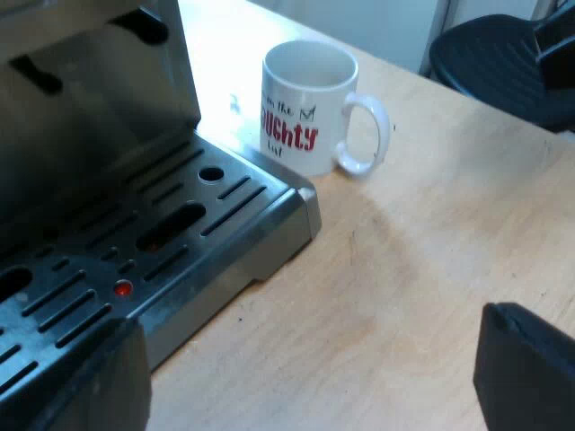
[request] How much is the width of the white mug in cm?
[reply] approx. 10 cm
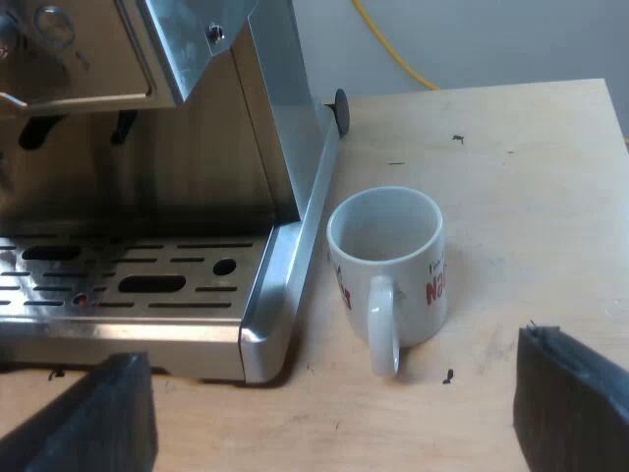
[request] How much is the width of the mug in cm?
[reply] approx. 8 cm
